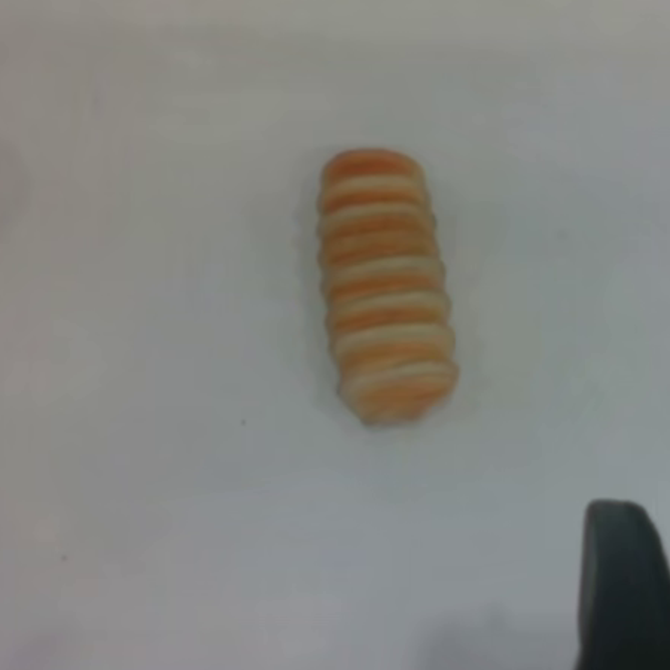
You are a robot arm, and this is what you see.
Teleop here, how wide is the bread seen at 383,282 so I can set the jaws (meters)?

~0.062 meters.

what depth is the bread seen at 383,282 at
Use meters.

~0.442 meters.

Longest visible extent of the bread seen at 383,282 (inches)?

~5.6 inches.

